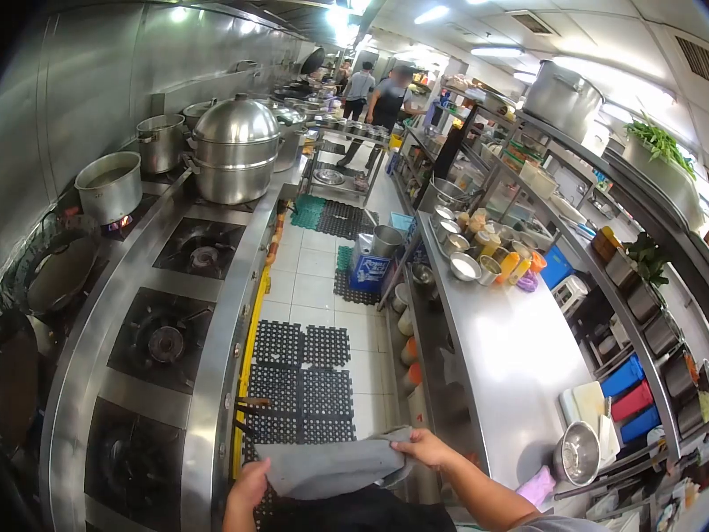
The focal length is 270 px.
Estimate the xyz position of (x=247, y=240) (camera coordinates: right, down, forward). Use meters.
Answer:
(-0.411, -0.099, 0.987)

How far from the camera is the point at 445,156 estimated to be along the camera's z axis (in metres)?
1.675

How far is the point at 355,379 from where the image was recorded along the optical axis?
1467mm

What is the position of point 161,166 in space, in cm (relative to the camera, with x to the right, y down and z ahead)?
(-89.0, -45.7, 95.0)

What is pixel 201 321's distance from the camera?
694 millimetres

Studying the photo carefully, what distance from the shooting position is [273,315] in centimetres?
166.1

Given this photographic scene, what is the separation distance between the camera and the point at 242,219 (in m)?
1.142

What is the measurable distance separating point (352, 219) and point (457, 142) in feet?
4.318

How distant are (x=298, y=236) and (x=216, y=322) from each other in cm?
157.4

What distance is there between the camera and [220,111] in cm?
88.6

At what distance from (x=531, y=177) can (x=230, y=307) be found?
1.207 m

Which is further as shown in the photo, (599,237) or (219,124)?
(219,124)

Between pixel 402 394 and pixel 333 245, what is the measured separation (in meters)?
1.348

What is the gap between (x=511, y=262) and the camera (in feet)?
3.579

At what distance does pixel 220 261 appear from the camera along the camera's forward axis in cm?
85.7

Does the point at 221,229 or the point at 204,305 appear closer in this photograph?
the point at 204,305

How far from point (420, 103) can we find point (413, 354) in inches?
187.23

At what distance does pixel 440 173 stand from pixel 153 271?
5.831 ft

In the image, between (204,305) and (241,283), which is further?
(241,283)

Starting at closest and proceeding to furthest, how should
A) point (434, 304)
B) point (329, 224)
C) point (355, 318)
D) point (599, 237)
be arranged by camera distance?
point (599, 237) < point (434, 304) < point (355, 318) < point (329, 224)

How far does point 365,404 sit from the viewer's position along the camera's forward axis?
137.6 cm

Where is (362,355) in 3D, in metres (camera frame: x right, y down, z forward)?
(0.046, 0.550, 1.616)

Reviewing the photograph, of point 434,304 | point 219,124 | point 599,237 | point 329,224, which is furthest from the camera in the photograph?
point 329,224
